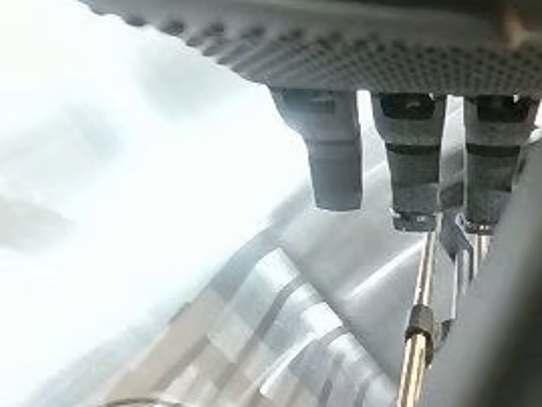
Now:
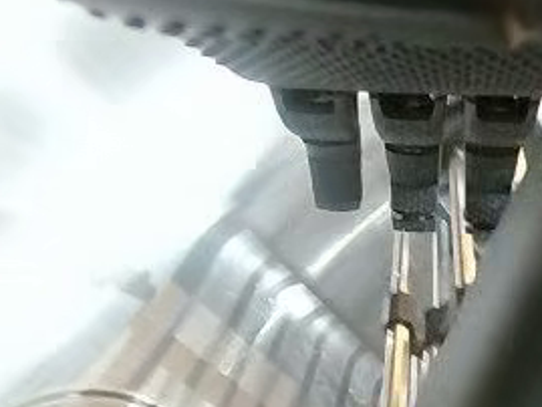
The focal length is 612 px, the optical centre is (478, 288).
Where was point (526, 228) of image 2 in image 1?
on the gripper
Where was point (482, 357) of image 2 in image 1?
on the gripper
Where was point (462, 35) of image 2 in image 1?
on the gripper
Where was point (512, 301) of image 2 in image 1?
on the gripper
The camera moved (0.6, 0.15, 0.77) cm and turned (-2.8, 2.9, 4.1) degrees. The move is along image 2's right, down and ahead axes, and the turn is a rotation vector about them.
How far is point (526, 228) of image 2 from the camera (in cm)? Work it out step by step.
Match in image 1: it moves with the camera, so can't triangulate
Depth by eye ≈ 5.7 cm
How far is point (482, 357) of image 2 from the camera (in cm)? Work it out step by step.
Match in image 1: it moves with the camera, so can't triangulate
Depth by eye ≈ 6.0 cm
